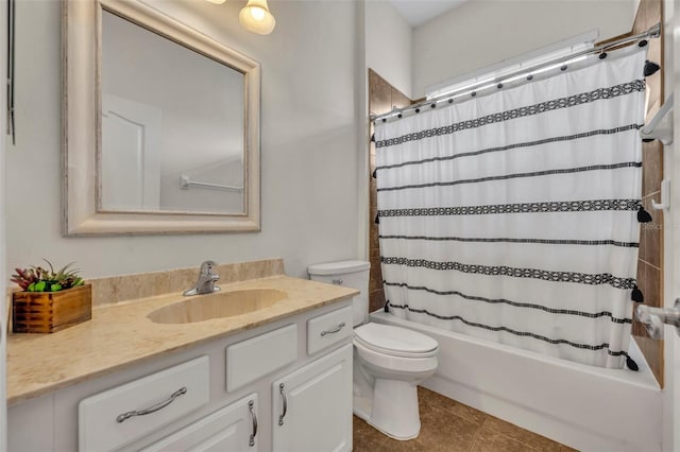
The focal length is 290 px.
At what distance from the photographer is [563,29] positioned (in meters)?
2.04

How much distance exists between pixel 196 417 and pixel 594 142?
1926 mm

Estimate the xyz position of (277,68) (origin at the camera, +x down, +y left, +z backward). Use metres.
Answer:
(-0.88, 0.35, -1.62)

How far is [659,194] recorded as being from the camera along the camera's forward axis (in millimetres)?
1257

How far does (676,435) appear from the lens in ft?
1.89

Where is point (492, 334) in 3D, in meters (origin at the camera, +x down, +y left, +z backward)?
(0.64, -0.90, -1.72)

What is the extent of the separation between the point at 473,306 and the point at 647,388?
2.50ft

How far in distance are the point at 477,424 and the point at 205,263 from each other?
1657 millimetres

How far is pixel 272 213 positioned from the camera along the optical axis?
1602mm

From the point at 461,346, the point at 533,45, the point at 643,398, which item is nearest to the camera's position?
the point at 643,398

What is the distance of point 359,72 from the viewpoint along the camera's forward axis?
86.4 inches

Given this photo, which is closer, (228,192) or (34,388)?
(34,388)

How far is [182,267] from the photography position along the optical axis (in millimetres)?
1236

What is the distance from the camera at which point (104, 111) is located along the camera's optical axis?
3.43 ft

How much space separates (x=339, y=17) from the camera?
2051mm

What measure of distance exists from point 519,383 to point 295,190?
163 cm

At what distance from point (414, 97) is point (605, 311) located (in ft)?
7.27

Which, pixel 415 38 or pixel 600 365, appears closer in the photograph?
pixel 600 365

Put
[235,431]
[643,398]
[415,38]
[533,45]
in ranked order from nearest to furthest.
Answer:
[235,431], [643,398], [533,45], [415,38]

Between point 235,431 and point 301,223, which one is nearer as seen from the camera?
point 235,431

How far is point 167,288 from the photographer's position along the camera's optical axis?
1.18 meters

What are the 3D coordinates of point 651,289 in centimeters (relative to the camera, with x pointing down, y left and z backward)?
(29, -145, -135)

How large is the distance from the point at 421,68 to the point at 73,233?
282 cm
